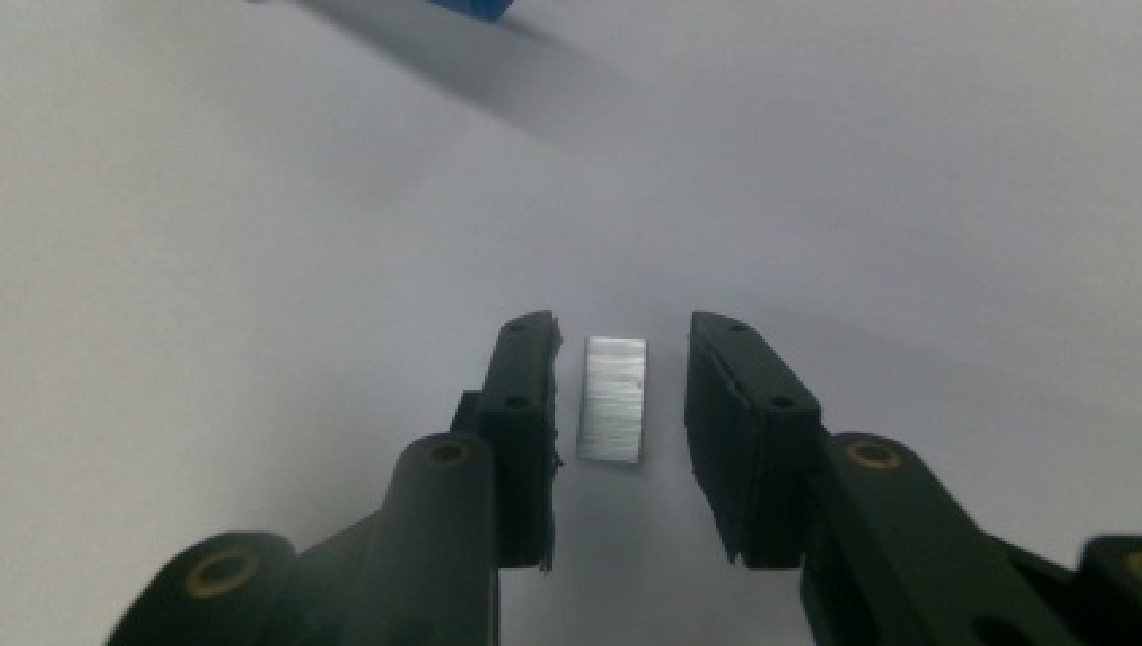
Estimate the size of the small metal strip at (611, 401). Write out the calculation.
Actual size ≈ 2.4 cm
Opposite edges: (609, 460), (615, 337)
Size in pixels = √((615 - 609)² + (460 - 337)²) = 123 px
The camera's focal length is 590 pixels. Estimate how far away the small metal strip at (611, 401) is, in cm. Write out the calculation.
Distance = focal length × actual size / size in pixels = 590 × 2.4 / 123 = 11.5 cm
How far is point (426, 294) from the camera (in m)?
0.133
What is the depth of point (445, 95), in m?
0.146
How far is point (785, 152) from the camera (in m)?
0.130
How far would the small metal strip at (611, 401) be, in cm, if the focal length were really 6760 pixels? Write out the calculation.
Distance = focal length × actual size / size in pixels = 6760 × 2.4 / 123 = 131.9 cm
